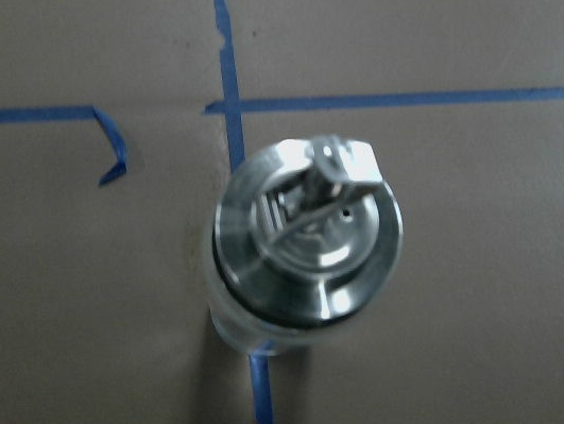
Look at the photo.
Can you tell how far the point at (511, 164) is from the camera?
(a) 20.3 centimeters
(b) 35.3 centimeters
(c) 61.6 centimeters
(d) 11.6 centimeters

(b)

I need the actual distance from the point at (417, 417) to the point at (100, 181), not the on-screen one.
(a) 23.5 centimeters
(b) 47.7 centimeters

(a)

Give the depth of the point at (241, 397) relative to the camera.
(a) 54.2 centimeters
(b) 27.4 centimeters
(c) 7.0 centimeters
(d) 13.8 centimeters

(b)

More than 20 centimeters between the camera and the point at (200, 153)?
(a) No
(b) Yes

(b)

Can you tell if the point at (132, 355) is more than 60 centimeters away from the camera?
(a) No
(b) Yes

(a)

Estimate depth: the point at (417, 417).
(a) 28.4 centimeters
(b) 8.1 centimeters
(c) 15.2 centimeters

(a)

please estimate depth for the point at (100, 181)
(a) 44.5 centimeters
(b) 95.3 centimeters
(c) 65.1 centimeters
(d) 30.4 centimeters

(d)

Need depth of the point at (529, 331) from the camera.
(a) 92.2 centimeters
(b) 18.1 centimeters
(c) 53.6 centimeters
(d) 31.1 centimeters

(d)

